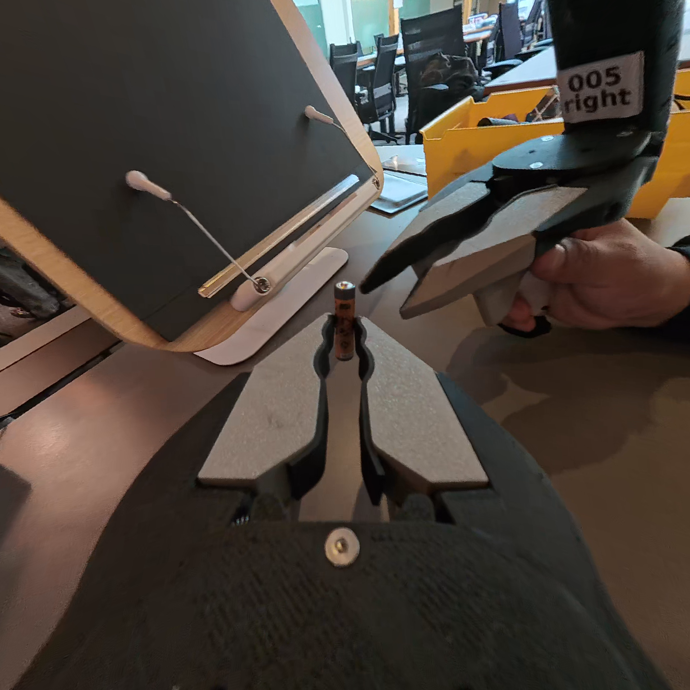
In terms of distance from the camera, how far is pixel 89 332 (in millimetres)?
369

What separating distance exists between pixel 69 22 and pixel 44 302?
5.285 feet

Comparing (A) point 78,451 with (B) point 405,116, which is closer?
(A) point 78,451

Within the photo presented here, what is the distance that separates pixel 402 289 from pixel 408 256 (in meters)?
0.155

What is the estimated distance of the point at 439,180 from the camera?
414 millimetres

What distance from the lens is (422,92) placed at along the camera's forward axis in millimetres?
1649

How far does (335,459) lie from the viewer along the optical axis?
0.651 feet

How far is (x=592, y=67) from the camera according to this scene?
14.6 cm

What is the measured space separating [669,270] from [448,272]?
6.25 inches

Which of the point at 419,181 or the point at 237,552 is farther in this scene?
the point at 419,181

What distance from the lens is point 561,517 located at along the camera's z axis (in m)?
0.058

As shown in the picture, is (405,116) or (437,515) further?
(405,116)

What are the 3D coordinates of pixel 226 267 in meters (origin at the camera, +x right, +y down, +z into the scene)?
(-0.081, -0.053, 0.198)

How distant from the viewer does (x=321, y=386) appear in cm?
9.0

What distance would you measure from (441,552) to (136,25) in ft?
1.038

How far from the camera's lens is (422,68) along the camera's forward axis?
175.8 centimetres

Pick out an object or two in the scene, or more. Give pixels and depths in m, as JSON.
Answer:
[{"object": "battery", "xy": [344, 324], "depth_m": 0.145}]

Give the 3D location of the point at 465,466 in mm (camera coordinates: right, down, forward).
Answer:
(28, 28, 67)
